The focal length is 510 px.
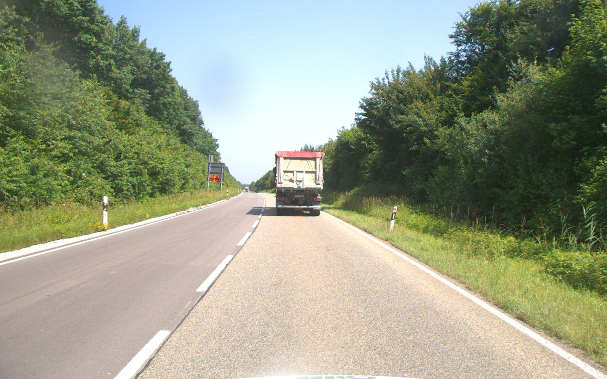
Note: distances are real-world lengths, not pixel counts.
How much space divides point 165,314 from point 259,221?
668 inches

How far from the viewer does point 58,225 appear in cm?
1678

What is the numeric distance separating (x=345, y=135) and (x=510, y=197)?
32.3 m

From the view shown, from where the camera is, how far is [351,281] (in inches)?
331

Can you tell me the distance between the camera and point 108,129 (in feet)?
111

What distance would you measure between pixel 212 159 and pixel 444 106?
148ft

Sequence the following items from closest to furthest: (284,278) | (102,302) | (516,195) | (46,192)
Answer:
(102,302), (284,278), (516,195), (46,192)

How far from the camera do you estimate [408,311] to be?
6.56 m

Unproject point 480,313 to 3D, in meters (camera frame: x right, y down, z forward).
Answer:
(2.15, 1.52, 6.40)

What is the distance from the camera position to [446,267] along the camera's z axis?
966 centimetres

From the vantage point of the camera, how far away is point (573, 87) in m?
16.3

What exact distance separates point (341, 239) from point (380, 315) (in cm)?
917

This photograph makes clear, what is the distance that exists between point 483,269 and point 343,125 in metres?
41.1

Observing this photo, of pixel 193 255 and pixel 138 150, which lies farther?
pixel 138 150

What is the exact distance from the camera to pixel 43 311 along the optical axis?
6106 mm

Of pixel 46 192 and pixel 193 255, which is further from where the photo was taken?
pixel 46 192

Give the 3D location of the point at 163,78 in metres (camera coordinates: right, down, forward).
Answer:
(-18.00, -12.84, 63.51)

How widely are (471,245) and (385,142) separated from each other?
2495 centimetres

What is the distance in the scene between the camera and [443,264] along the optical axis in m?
9.98

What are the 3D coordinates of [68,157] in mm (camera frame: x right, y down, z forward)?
(-12636, -1466, 26910)

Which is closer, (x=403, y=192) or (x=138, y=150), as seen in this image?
(x=403, y=192)

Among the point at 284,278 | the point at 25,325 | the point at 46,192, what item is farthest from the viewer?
the point at 46,192

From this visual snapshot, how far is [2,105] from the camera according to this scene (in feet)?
69.1
